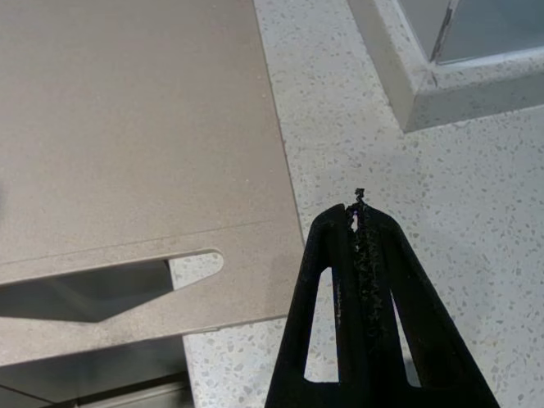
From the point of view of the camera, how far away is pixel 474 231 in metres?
0.31

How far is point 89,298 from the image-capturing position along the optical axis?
309 millimetres

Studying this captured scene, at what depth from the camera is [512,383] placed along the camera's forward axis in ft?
0.87

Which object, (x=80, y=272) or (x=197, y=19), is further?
(x=197, y=19)

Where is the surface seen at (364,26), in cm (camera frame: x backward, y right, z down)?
(-36.2, 6.3, -12.0)

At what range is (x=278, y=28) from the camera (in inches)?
14.98

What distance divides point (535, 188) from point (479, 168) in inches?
1.44

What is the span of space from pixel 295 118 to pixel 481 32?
0.404 feet

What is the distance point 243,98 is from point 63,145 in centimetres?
11.9

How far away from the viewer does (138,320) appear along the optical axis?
0.29 metres

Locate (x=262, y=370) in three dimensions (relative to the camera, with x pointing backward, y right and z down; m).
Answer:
(-0.276, -0.005, 0.090)

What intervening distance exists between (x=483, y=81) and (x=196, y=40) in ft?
0.64

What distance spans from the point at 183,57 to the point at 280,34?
0.230 ft

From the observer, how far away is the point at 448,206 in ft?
1.03

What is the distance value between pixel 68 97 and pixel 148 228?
11.5cm

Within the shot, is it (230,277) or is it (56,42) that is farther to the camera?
(56,42)

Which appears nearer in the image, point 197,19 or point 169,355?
point 169,355

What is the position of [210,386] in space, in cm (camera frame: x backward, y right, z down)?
(-27.5, -3.3, 9.8)

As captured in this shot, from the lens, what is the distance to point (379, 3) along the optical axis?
13.08 inches

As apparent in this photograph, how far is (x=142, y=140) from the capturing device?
0.34 m

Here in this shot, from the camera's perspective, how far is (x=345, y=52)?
14.48 inches
